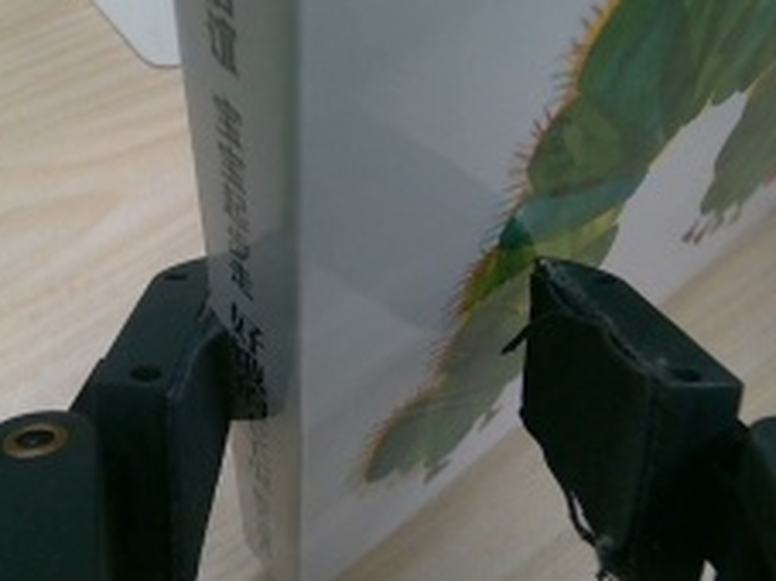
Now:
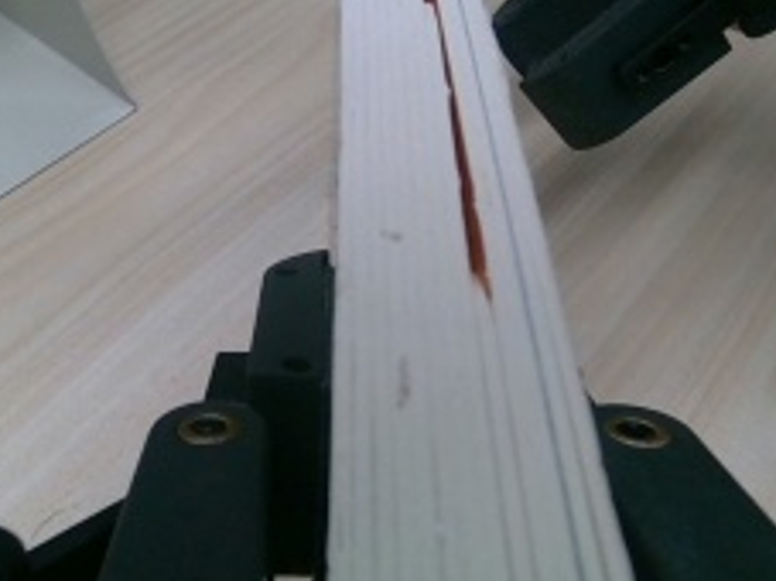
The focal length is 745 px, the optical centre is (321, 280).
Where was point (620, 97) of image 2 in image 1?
moved
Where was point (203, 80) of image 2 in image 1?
out of view
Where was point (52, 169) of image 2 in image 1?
hidden
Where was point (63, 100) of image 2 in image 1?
out of view
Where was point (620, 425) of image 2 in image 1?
on the gripper
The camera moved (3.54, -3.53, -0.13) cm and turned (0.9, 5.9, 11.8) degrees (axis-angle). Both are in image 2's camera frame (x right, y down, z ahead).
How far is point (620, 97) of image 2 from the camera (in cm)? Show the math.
In image 1: it moved, so can't triangulate
Depth ≈ 16.8 cm
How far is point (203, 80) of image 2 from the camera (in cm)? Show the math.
In image 1: out of view, so can't triangulate
Depth ≈ 27.2 cm
